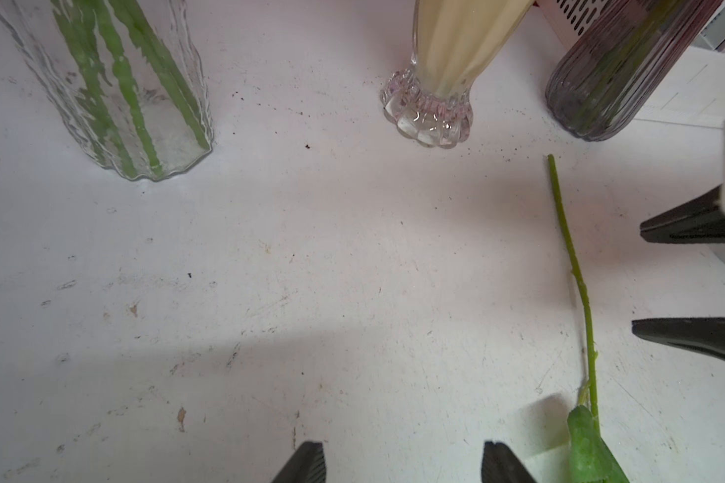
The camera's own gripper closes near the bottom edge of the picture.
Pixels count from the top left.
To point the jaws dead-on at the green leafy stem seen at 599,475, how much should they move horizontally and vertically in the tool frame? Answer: Needs 11.2 centimeters right and 9.2 centimeters down to point at the green leafy stem seen at 599,475.
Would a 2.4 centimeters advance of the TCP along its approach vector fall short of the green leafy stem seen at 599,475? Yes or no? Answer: Yes
